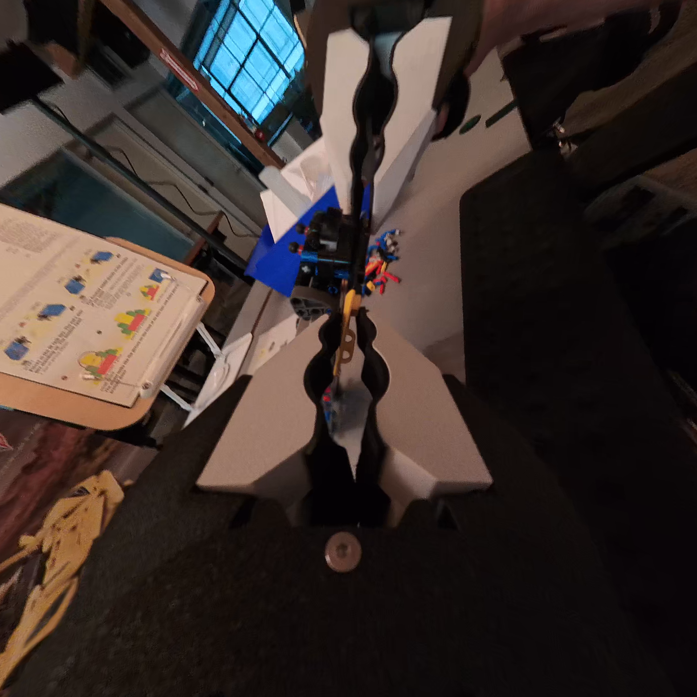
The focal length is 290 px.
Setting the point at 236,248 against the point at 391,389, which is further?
the point at 236,248

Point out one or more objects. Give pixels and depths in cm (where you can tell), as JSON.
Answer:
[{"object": "grey table", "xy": [426, 301], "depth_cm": 32.3}, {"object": "blue tray", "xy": [282, 264], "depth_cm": 56.4}, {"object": "printed sheet", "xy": [94, 309], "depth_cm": 50.5}, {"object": "yellow holed beam", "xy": [349, 335]}]

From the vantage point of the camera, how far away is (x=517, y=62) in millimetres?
799

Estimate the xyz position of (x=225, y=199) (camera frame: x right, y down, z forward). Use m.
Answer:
(-2.094, -2.525, 4.968)

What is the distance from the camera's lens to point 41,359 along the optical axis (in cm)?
44.8

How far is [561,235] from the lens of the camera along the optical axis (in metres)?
0.226

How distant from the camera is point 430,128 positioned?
15.1cm

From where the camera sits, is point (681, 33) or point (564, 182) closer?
point (564, 182)

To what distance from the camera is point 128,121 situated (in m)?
4.127

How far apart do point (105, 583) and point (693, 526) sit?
19.2cm

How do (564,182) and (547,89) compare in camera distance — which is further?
(547,89)

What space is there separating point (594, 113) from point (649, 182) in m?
1.281

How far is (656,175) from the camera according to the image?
0.927m

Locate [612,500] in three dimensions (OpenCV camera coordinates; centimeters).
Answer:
(12.1, 6.9, 13.4)

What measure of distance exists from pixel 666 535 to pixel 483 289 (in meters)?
0.183

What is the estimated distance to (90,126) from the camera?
12.194 feet

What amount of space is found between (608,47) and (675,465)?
3.403 feet

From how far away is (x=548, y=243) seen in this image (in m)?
0.230
